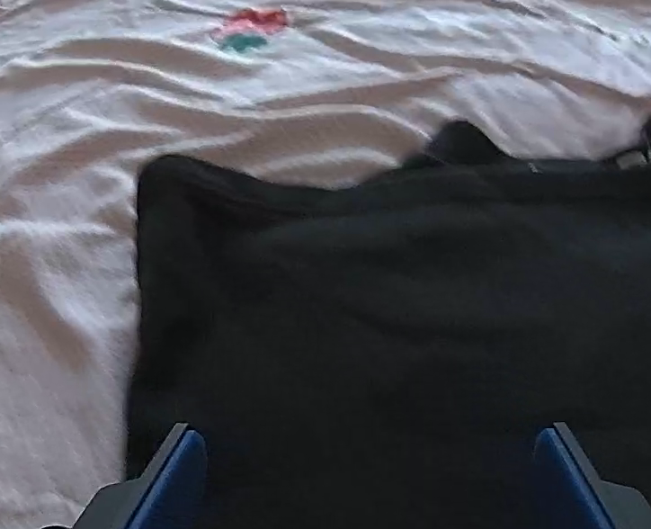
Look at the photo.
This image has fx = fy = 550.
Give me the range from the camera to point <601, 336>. 17.7 cm
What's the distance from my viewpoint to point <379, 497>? 14.2 cm
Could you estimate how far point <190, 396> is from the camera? 16.3 cm
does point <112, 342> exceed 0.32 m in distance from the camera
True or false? false
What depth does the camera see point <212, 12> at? 39.8 cm
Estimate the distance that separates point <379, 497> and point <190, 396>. 6.5 cm
